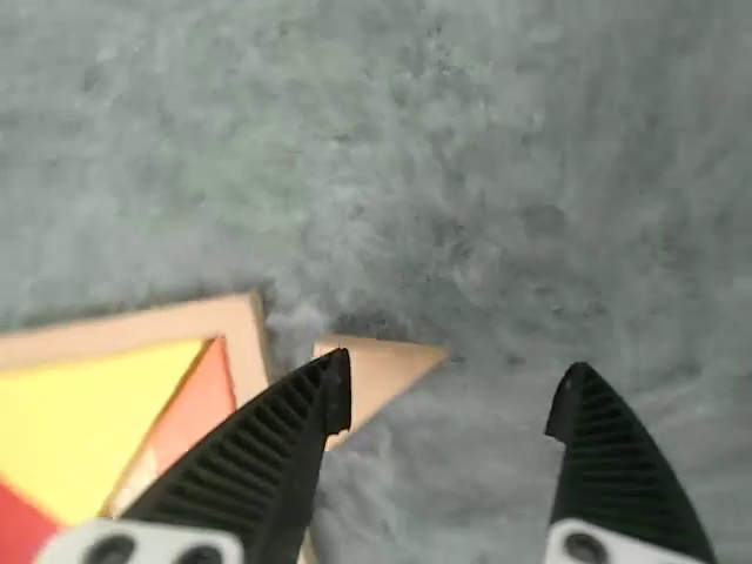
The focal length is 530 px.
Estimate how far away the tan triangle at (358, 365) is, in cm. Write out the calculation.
True span ≈ 2.5 cm
Opposite edges: (332, 333), (388, 401)
Span in the image = √((388 - 332)² + (401 - 333)²) = 88 px
Distance from the camera = focal length · true span / span in the image = 530 · 2.5 / 88 = 15.1 cm
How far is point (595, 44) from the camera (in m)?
0.14
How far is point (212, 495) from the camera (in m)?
0.08
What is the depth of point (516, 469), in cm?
14.9
